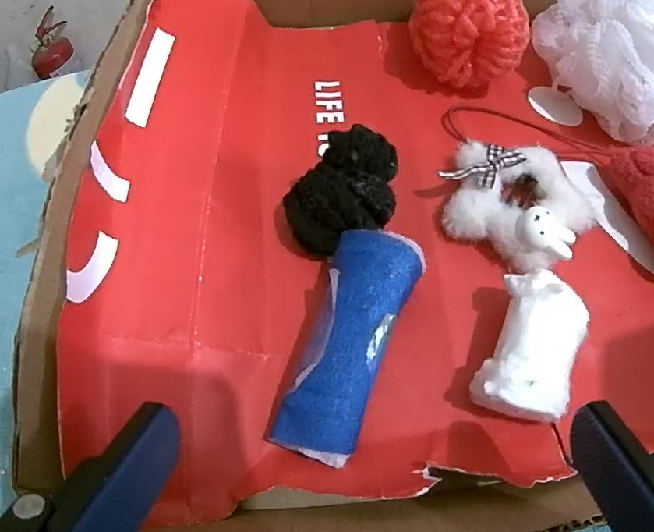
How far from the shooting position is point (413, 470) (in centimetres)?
12.9

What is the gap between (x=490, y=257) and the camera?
0.569ft

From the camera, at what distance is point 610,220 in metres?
0.179

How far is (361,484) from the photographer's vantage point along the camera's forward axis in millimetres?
128

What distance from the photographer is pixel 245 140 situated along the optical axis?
19.9 cm

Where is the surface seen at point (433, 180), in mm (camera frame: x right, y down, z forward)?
(44, -36, 194)

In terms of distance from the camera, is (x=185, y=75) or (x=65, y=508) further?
(x=185, y=75)

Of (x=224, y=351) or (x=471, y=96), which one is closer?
(x=224, y=351)

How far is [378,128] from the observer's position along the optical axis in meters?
0.212

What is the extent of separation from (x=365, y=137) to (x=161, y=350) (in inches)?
3.83

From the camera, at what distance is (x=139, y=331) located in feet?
0.467

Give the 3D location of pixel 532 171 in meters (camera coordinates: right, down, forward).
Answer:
(0.082, -0.038, 0.177)

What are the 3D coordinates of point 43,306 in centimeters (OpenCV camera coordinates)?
(-7.4, 1.0, 10.8)

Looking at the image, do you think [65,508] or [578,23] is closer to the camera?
[65,508]

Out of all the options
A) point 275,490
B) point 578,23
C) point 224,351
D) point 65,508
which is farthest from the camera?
point 578,23

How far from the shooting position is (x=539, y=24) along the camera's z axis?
0.213 metres

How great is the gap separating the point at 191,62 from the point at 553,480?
217mm

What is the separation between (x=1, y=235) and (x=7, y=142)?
0.247ft

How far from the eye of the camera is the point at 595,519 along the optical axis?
0.307 feet

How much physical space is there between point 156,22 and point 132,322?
0.137m

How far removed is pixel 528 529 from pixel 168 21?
24.2cm

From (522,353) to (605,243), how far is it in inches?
3.11

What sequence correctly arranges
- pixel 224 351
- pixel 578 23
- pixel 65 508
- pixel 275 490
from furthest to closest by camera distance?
pixel 578 23 > pixel 224 351 > pixel 275 490 > pixel 65 508
